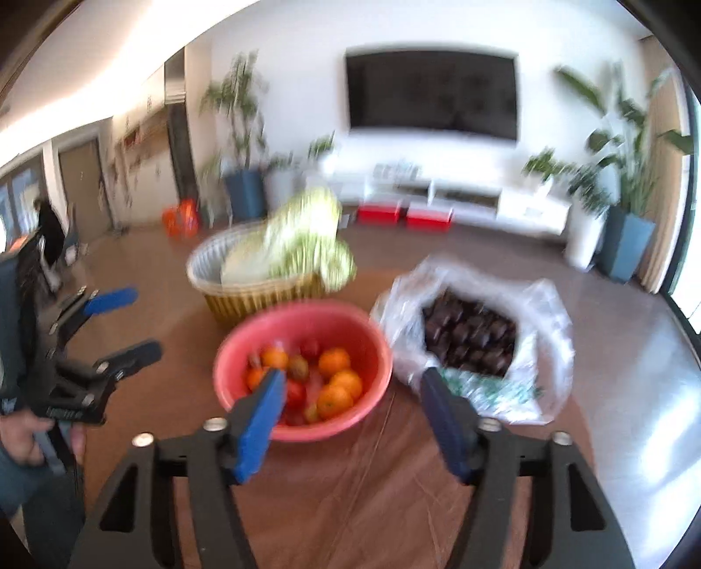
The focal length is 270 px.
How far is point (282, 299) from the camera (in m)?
0.371
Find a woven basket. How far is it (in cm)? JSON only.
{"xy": [230, 303], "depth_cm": 34.8}
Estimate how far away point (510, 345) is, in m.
0.304
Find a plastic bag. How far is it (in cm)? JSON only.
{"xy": [534, 390], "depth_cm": 25.7}
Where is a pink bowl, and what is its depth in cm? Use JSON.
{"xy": [332, 323], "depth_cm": 35.2}
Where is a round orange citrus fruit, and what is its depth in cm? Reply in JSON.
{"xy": [334, 360], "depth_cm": 30.9}
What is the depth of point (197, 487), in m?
0.049
